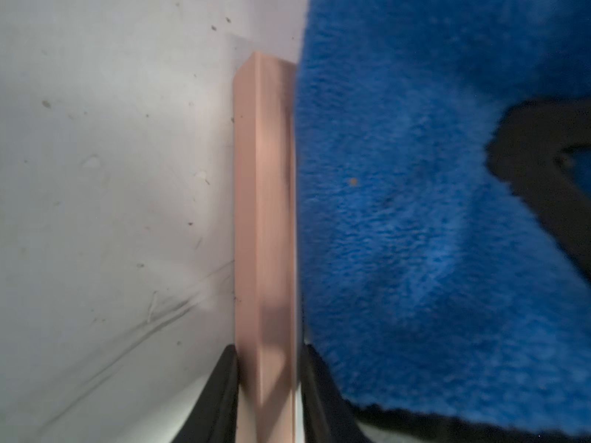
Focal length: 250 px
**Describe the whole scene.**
A long pinkish bar lies on a pale, speckled and scuffed surface, with two dark gripper tips at the bottom of the view. A fuzzy blue fabric item fills much of the right side, with a black piece on top of it.

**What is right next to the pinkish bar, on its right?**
The fuzzy blue fabric

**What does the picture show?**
It shows a close-up of dark gripper tips at a long pinkish bar beside a fuzzy blue fabric item on a pale surface.

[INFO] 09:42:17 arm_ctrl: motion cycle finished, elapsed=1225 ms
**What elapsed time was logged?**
The logged elapsed time was 1225 ms.

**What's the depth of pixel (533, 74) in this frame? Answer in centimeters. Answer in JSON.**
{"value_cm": 6.8}

